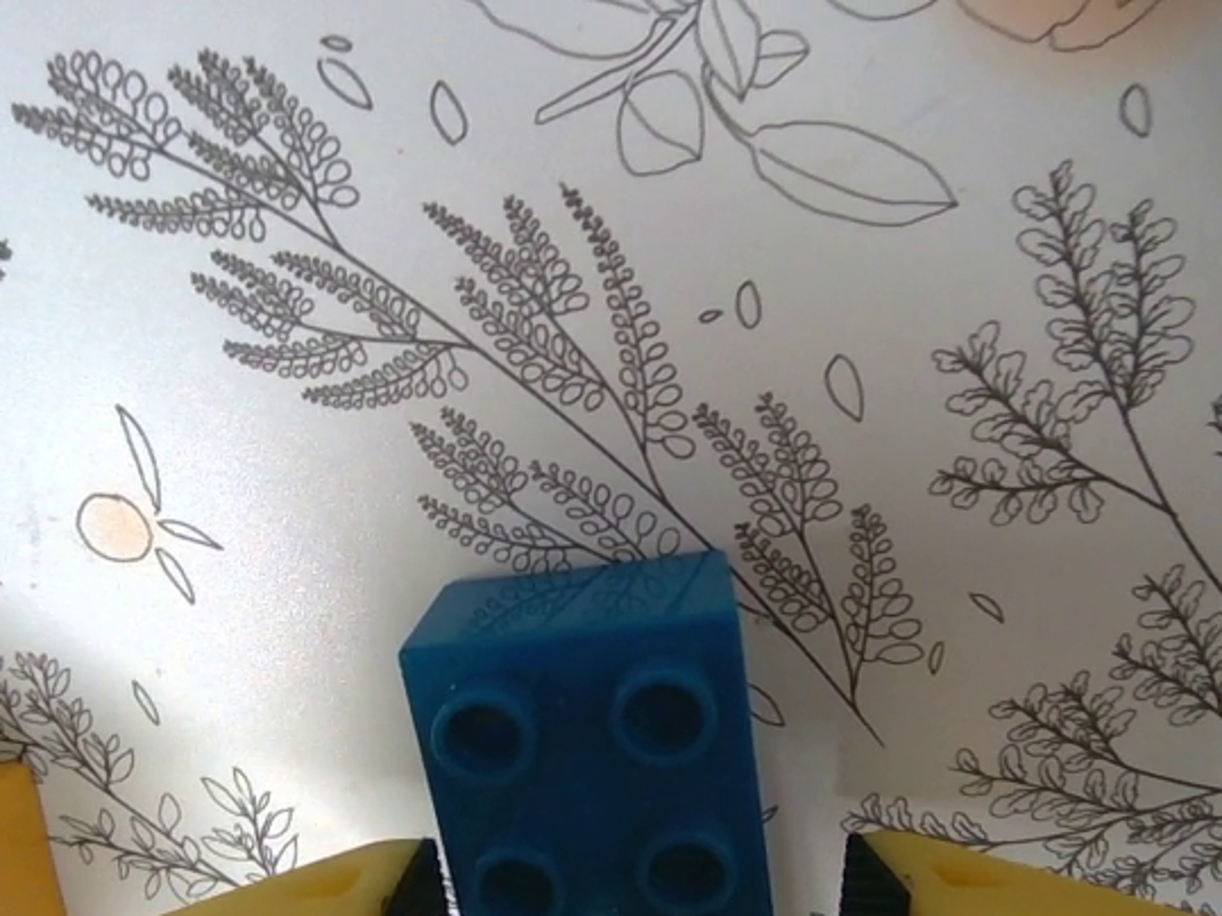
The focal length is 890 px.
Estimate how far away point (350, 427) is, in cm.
9.4
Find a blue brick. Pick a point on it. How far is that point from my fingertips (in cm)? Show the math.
Where the fingertips would meet: pixel (645, 878), depth ~ 9.3 cm
Blue brick: pixel (586, 769), depth ~ 8.5 cm
Forward = object depth - fingertip depth = 8.5 - 9.3 = -0.8 cm
Right of the fingertips ~ -0.6 cm
Down from the fingertips ~ -1.4 cm
Total distance = sqrt(forward**2 + right**2 + down**2) = sqrt((-0.8)**2 + (-0.6)**2 + (-1.4)**2) = 1.7 cm
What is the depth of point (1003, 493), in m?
0.09
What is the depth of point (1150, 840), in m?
0.10
